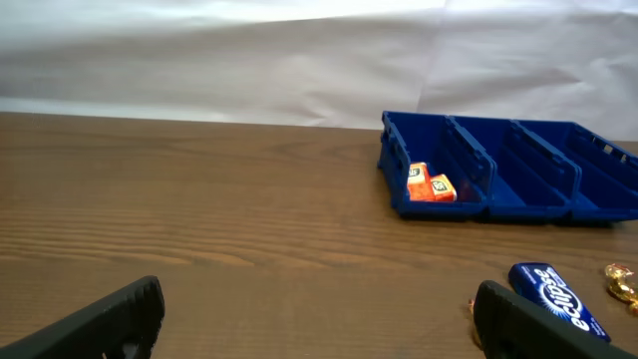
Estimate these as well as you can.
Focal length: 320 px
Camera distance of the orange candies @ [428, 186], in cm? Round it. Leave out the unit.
39
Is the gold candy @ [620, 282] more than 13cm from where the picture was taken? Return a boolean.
true
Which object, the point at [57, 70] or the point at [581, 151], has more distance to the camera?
point at [57, 70]
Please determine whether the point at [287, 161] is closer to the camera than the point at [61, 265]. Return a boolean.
false
